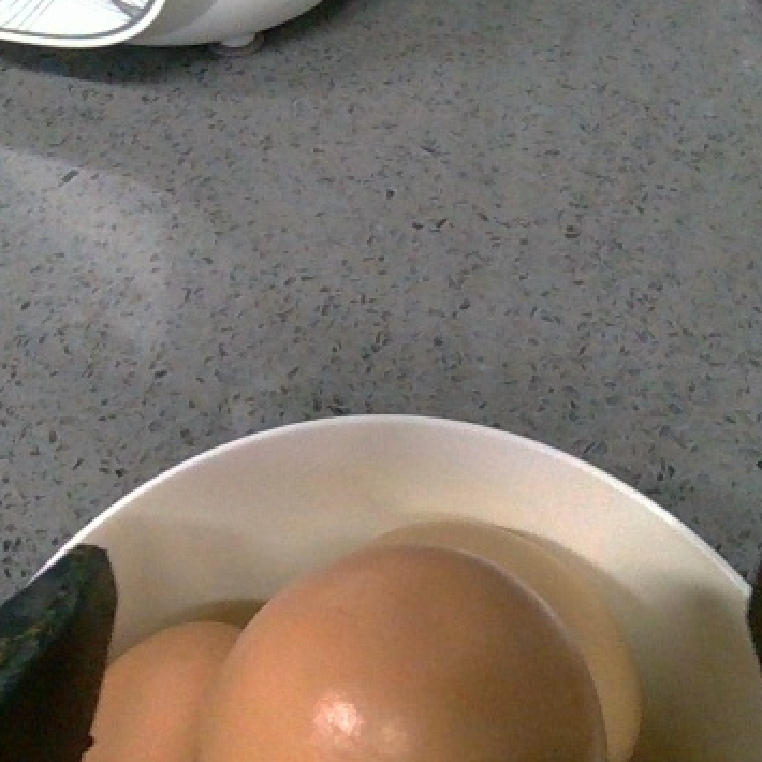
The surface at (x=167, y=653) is 4.1 centimeters above the counter.
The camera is 16.0 centimeters above the counter.
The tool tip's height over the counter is 6.7 centimeters.
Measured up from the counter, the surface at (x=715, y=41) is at 0.0 centimeters.
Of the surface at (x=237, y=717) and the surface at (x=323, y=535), the surface at (x=237, y=717) is higher.
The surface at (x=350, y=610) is 8.7 centimeters above the counter.
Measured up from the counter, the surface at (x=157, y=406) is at 0.0 centimeters.
